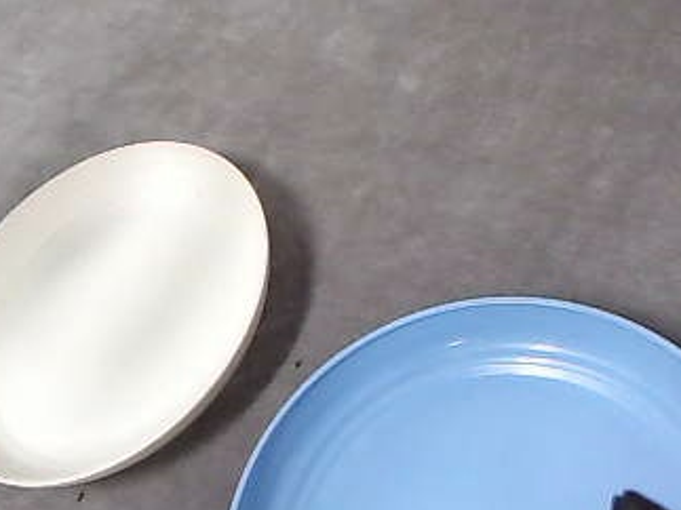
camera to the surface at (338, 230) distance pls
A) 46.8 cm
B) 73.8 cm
A
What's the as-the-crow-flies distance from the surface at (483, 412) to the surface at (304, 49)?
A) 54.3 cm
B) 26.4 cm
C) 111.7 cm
B
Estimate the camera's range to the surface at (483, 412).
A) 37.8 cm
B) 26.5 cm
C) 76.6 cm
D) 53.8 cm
A
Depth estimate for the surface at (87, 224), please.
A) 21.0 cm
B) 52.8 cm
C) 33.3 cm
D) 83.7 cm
B
